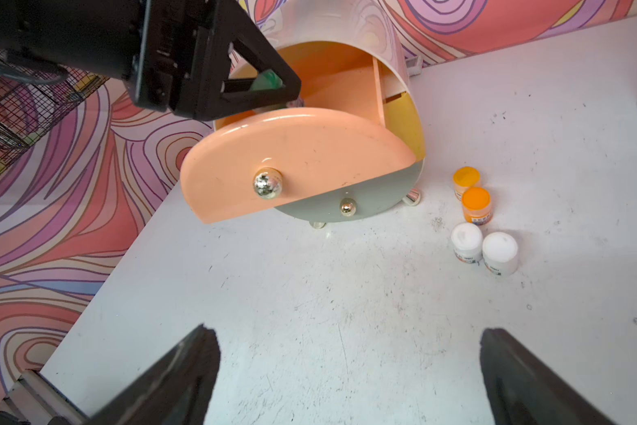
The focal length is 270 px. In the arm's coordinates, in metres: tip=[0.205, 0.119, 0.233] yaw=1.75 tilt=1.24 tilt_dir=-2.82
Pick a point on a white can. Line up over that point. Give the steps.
White can: at (466, 235)
Where the gripper would land: (448, 417)
Error right in the image ≈ 0.057 m
Error up in the image ≈ 0.146 m
Image right, in the arm's axes = (cos(yaw), sin(yaw)) = (cos(1.75), sin(1.75)) = (-0.178, 0.984)
Image up, in the arm's axes = (-sin(yaw), cos(yaw)) = (-0.984, -0.178)
Move = error right * image right + error up * image up = 0.057 * (-0.178, 0.984) + 0.146 * (-0.984, -0.178) = (-0.154, 0.030) m
New position = tip + move = (0.205, 0.119) + (-0.154, 0.030) = (0.051, 0.149) m
Length of the move = sqrt((-0.154)^2 + 0.030^2) = 0.157 m
Already lined up (within 0.02 m)? 0.157 >= 0.02, so no
